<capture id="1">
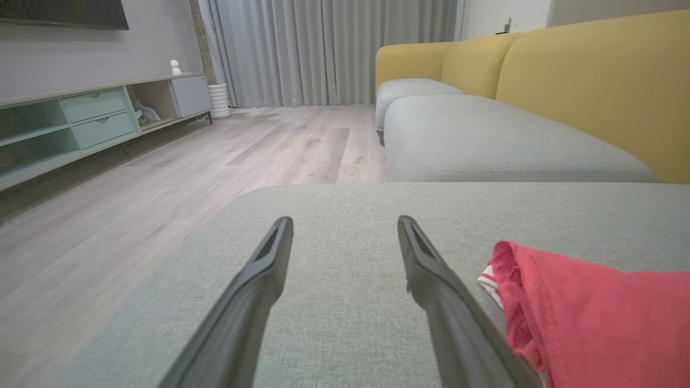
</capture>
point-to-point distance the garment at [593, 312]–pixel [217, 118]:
134.4 in
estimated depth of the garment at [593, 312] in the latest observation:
6.2 in
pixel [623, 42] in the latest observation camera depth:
26.9 in
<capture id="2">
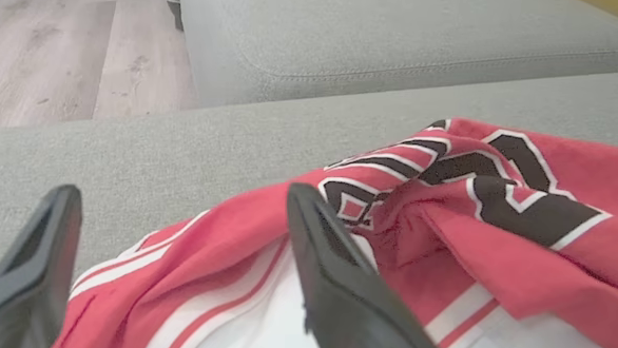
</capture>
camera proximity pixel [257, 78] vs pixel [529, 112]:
Pixel [529, 112]
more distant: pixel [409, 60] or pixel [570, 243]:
Pixel [409, 60]
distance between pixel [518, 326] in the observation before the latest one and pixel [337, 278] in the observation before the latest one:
5.8 in
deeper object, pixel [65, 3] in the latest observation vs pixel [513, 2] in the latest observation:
Pixel [65, 3] in the latest observation
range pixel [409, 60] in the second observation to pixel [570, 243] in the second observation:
18.2 in
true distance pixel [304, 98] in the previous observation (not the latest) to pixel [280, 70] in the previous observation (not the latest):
17.7 in
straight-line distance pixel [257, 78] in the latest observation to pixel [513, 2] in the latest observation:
15.1 in
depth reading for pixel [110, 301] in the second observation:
7.9 in
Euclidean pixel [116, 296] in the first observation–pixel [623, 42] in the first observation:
63.5 in
